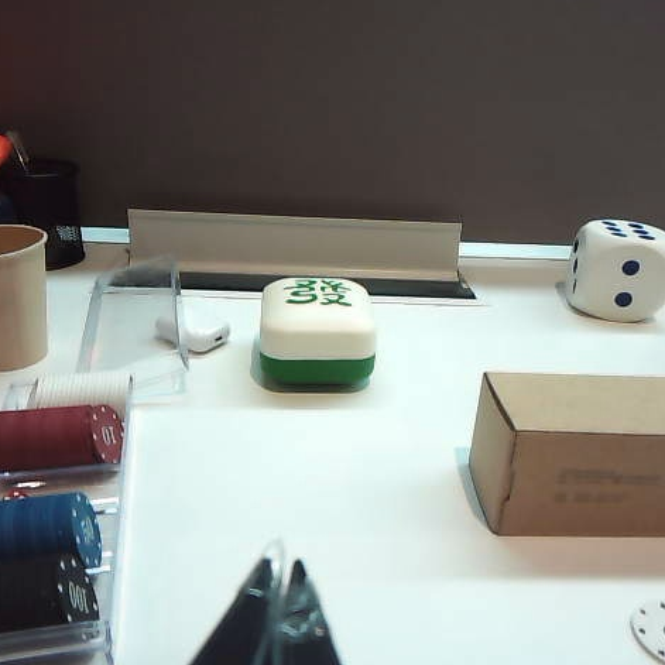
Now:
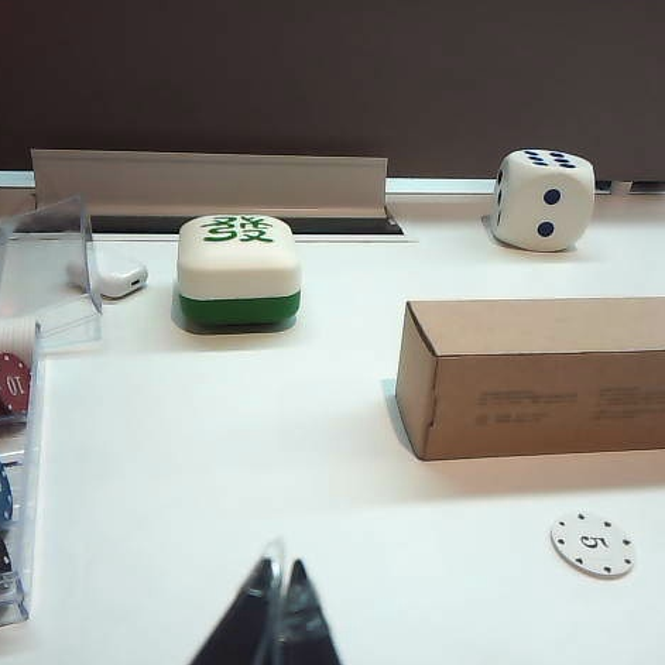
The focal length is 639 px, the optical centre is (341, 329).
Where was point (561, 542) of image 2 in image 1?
[641, 632]
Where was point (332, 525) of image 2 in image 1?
[405, 597]
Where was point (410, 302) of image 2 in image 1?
[487, 373]
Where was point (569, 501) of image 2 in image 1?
[651, 589]
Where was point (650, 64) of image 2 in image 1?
out of view
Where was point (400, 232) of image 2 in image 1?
[472, 296]
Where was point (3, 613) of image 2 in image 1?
[91, 659]
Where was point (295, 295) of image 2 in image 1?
[371, 358]
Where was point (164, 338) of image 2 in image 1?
[244, 394]
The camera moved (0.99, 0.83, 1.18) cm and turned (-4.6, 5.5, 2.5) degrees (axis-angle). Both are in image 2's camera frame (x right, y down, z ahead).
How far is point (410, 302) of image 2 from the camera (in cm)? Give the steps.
Match in image 1: (487, 373)
Lens distortion: small
With the camera's turn undone = (487, 373) rotated by (4.6, -5.5, -2.5) degrees = (424, 316)
Shift in x = 424 - 410 = 14 px
Pixels from centre = 424 - 341 = 83 px
Depth = (focal length · move right - pixels from centre · move ahead) / shift = (639 · 0.99 - 83 · 1.18) / 14 = (632.61 - 97.94) / 14 = 534.67 / 14 = 38.2 cm
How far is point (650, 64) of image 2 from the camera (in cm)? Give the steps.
Match in image 1: out of view, so can't triangulate
Depth by eye ≈ 72.6 cm
